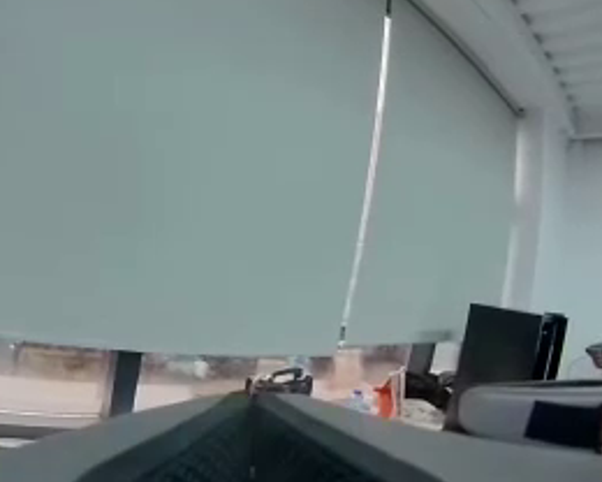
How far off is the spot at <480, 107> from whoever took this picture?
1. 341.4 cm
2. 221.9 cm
2. 221.9 cm
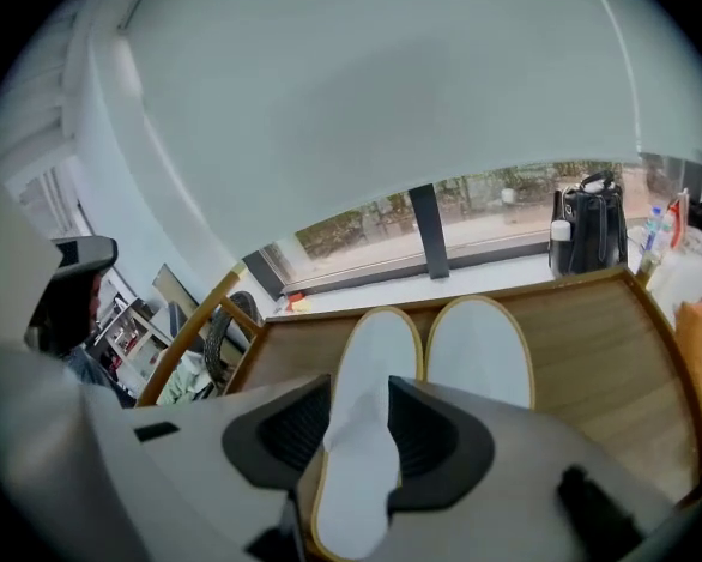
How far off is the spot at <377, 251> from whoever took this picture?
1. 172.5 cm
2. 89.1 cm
2. 89.1 cm
